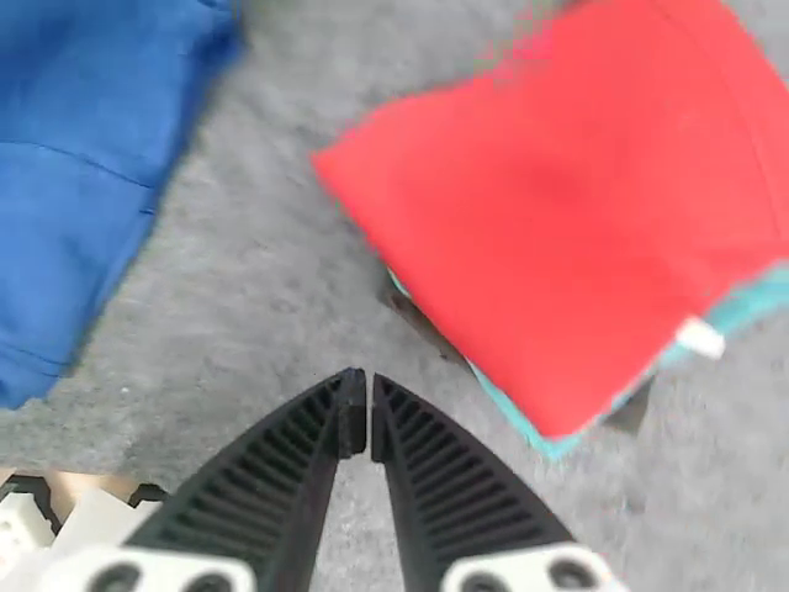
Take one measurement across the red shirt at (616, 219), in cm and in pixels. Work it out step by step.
True size ≈ 14.2 cm
Edge pixels: (502, 60), (715, 357)
Apparent size = √((715 - 502)² + (357 - 60)²) = 365 px
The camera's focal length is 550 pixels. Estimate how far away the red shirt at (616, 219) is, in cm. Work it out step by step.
Depth = focal length · true size / apparent size = 550 · 14.2 / 365 = 21.4 cm
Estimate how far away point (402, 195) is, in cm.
20.6
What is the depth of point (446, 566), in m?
0.079
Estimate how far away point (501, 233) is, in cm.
21.1
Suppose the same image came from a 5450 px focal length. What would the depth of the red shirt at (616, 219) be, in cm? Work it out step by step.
Depth = focal length · true size / apparent size = 5450 · 14.2 / 365 = 212.0 cm
